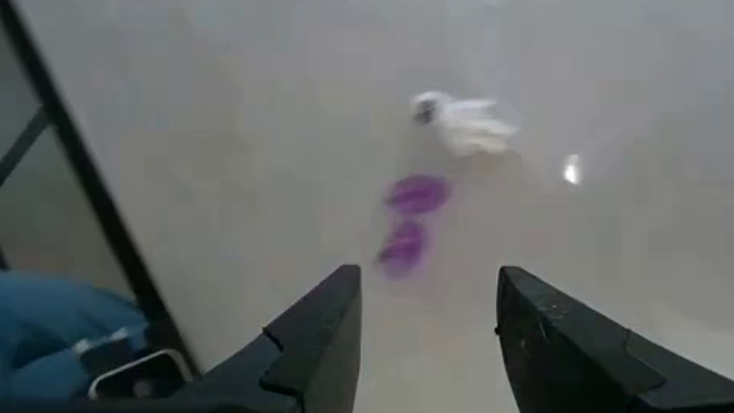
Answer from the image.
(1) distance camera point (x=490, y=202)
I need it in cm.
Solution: roughly 17.6 centimetres
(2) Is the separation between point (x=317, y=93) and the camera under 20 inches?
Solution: yes
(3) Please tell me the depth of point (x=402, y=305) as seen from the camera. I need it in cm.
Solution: roughly 19.5 centimetres
